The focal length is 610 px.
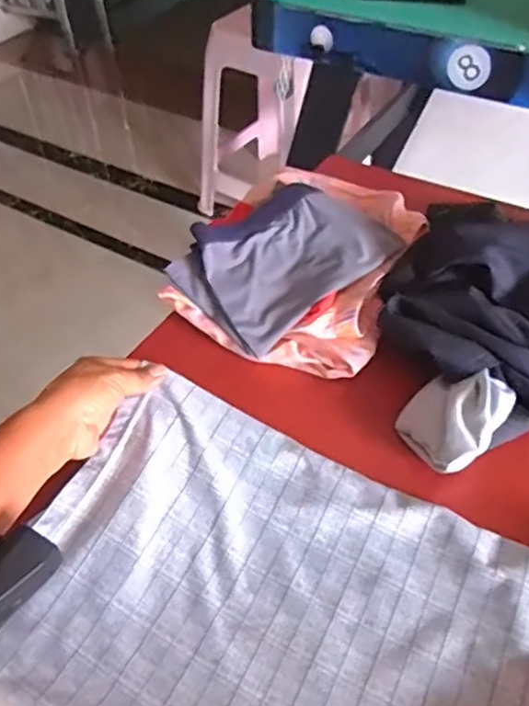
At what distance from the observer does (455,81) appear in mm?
835

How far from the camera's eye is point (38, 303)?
62.06 inches

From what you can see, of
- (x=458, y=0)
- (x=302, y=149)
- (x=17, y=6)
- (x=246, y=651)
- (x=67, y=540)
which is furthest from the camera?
(x=17, y=6)

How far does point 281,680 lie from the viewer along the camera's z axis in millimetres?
398

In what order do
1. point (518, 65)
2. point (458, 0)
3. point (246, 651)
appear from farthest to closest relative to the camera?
1. point (458, 0)
2. point (518, 65)
3. point (246, 651)

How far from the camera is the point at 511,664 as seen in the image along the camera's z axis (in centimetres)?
40.3

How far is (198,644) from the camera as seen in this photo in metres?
0.413

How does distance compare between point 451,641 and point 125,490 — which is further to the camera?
point 125,490

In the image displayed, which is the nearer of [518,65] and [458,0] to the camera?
[518,65]

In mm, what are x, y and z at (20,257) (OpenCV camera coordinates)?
(-667, -260, 1647)

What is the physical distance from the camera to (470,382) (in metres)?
0.514

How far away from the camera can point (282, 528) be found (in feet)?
1.540

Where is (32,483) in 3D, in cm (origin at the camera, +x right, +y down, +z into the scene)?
(-16.3, 9.2, 41.6)

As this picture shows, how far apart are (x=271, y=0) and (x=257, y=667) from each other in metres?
0.898

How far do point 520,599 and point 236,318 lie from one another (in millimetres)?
330

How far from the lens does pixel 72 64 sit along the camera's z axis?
2598 millimetres

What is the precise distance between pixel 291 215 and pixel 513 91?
1.249 feet

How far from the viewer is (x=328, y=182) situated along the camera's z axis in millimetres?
713

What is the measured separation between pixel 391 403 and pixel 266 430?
126 millimetres

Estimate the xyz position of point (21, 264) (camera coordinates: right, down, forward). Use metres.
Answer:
(-0.659, -0.240, 1.634)

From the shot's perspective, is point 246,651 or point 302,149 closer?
point 246,651

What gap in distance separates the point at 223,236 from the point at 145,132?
2.035 m

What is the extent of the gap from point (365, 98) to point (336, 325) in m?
1.138
